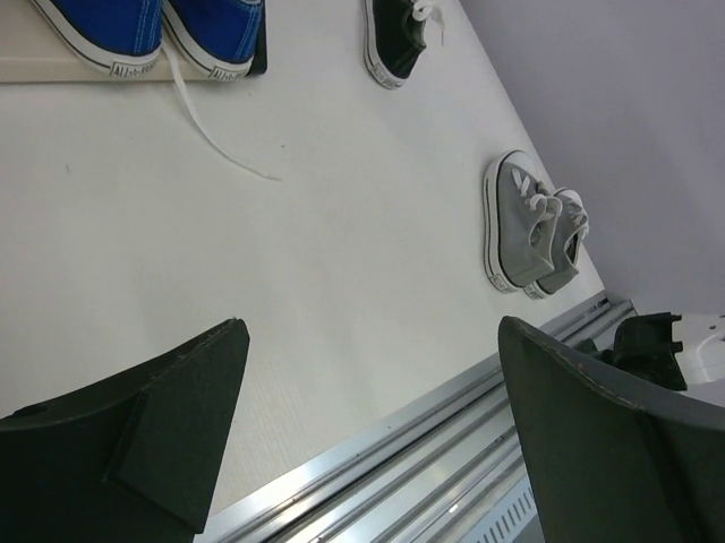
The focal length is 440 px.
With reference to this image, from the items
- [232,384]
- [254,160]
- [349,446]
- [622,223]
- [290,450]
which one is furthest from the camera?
[622,223]

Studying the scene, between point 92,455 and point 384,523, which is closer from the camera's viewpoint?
point 92,455

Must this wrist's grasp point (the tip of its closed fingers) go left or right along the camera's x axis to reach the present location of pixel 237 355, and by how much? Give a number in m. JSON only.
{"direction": "left", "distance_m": 0.042}

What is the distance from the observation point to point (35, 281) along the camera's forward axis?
291mm

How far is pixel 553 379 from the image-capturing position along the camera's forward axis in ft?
0.340

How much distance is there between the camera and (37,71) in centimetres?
32.7

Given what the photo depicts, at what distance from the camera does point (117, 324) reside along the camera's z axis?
12.22 inches

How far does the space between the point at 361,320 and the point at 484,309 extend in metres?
0.195

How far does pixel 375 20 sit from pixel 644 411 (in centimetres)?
66.1

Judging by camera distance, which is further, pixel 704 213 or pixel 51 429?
pixel 704 213

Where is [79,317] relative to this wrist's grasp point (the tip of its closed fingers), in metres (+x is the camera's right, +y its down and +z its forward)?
(-0.197, 0.012, 0.149)

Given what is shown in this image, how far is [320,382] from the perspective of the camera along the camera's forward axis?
387 millimetres

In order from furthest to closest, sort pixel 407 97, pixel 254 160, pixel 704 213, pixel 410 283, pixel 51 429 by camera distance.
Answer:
pixel 704 213
pixel 407 97
pixel 410 283
pixel 254 160
pixel 51 429

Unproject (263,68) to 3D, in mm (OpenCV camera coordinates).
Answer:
(-111, -215, 464)

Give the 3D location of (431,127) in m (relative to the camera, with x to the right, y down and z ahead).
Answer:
(0.091, -0.211, 0.641)

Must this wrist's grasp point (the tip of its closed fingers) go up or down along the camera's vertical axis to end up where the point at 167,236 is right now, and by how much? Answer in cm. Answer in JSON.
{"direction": "up", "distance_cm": 4.8}

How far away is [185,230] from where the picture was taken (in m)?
0.365

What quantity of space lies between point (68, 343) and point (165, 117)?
0.213 metres

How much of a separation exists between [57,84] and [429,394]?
0.429 meters

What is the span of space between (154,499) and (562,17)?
96.4 cm

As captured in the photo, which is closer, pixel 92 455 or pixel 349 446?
pixel 92 455

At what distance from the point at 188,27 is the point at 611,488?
0.430 metres

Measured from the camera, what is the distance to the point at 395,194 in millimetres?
539

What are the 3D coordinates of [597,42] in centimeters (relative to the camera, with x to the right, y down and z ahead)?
(40.2, -40.4, 76.8)

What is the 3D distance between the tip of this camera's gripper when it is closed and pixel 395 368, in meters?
0.304

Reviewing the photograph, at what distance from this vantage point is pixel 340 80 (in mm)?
556

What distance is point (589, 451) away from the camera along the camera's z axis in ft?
0.282
